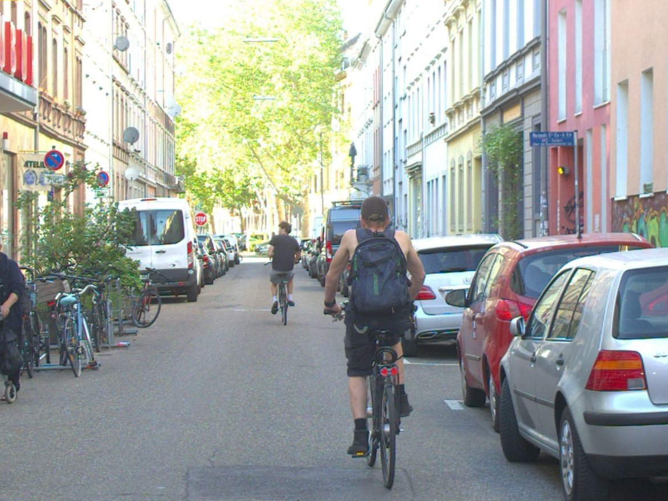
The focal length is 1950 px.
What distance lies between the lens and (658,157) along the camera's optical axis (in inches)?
1130

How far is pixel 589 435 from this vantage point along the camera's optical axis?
10622 mm

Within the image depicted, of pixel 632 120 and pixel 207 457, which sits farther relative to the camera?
pixel 632 120

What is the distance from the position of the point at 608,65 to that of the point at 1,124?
1388 centimetres

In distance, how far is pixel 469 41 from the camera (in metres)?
61.1

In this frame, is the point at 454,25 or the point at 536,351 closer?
the point at 536,351

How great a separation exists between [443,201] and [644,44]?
40.0 m

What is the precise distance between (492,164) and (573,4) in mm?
15564

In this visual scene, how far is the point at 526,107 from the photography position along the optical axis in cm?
4574

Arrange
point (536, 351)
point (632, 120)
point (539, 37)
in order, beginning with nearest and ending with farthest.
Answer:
point (536, 351)
point (632, 120)
point (539, 37)

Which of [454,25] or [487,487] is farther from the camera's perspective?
[454,25]

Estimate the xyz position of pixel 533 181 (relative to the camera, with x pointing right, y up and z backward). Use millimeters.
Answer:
(4488, 1546, -44108)

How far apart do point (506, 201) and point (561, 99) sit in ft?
37.6

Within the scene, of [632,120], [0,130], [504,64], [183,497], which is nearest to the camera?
[183,497]

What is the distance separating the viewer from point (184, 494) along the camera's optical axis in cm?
1156

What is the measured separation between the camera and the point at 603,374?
34.5 feet

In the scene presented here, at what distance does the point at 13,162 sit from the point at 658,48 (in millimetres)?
20318

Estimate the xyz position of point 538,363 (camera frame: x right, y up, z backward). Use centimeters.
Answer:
(131, -72, -1251)

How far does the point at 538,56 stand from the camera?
43263mm

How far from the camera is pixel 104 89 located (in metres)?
66.7

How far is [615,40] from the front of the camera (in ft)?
111

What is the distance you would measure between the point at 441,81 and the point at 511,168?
26.4 m

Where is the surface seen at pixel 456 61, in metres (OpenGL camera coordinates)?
(4.11, 6.29, -65.26)
